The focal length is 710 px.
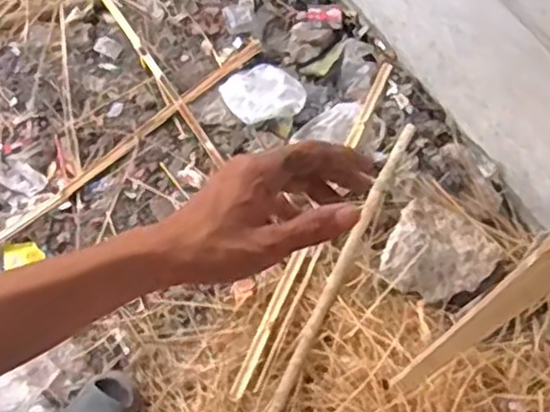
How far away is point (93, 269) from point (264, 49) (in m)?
1.436

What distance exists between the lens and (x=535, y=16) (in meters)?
1.350

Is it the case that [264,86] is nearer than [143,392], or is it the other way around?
[143,392]

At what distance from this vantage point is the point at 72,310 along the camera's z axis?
1.468 feet

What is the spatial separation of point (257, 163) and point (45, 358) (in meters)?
1.163

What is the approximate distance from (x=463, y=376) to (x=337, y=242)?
0.373 meters

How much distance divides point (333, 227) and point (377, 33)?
4.693ft

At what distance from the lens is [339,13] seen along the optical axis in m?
1.849

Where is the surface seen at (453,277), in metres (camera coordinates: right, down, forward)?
(0.381, 0.153, 1.615)

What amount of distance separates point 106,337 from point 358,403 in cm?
53.7

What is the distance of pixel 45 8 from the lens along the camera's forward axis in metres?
1.747

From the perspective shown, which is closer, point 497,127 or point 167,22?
point 497,127

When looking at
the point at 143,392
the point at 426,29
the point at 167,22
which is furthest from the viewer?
the point at 167,22

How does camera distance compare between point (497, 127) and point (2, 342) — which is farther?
point (497, 127)

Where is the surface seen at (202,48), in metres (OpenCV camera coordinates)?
(-0.187, -0.408, 1.813)

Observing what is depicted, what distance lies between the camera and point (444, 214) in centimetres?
159.4

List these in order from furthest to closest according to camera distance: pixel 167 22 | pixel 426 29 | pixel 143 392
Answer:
pixel 167 22, pixel 426 29, pixel 143 392

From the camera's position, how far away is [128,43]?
5.844ft

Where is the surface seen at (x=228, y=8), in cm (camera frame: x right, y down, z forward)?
(-12.4, -52.5, 186.3)

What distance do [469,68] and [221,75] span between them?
0.579 m

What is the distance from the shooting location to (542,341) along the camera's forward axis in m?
1.548

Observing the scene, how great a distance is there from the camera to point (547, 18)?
1.326m

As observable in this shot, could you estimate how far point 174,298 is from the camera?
152.2 centimetres
